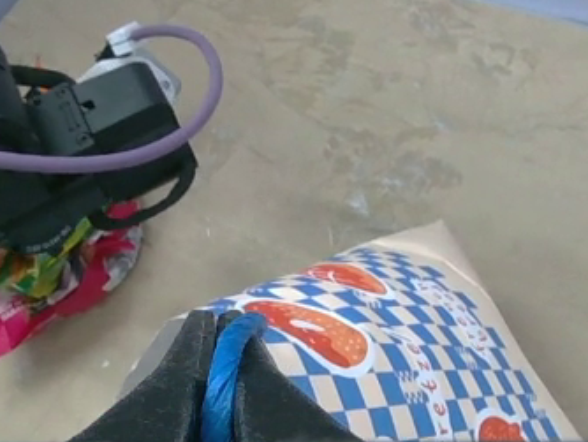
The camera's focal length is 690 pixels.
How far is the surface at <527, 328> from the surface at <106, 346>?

Roughly 35.4 cm

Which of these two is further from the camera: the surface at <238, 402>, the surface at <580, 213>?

The surface at <580, 213>

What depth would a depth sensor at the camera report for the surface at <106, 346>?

Roughly 60.9 cm

